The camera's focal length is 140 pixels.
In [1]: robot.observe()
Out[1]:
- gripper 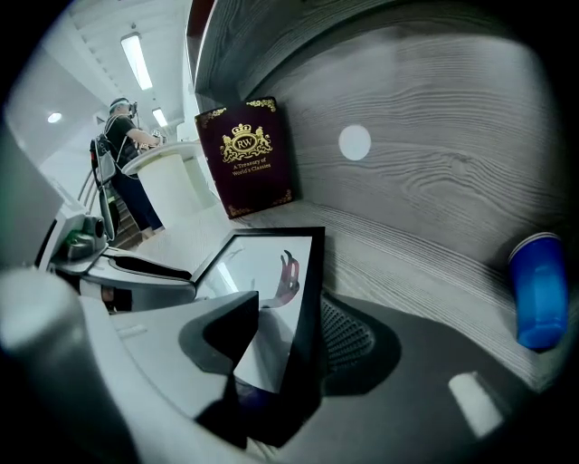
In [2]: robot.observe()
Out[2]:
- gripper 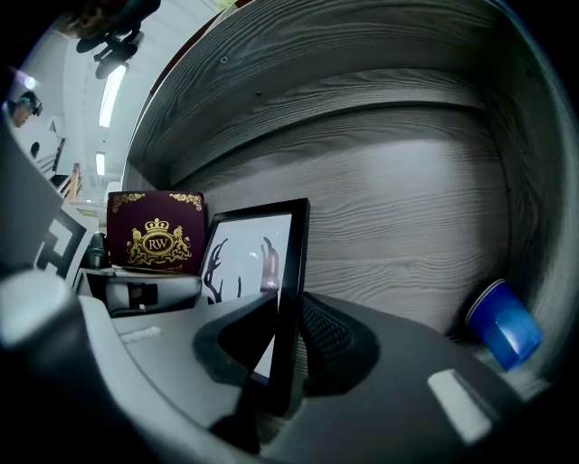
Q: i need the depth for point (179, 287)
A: It's about 11.6 cm away.
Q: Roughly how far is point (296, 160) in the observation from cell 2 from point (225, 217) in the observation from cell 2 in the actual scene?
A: Roughly 11.3 cm in a straight line.
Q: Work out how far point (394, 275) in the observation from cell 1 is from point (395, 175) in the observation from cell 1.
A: Just about 11.6 cm.
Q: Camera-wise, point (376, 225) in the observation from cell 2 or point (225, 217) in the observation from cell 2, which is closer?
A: Point (376, 225) in the observation from cell 2 is nearer the lens.
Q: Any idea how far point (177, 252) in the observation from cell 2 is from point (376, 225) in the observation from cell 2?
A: 26.6 cm
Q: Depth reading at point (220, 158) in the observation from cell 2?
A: That's 20.0 cm.
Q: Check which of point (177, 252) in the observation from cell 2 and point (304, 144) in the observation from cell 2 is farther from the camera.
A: Point (177, 252) in the observation from cell 2 sits farther back.
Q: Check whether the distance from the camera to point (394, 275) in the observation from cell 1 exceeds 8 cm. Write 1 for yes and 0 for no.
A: 1
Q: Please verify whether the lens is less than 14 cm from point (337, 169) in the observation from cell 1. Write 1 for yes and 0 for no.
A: 0
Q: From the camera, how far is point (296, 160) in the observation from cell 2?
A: Close to 15.4 cm.
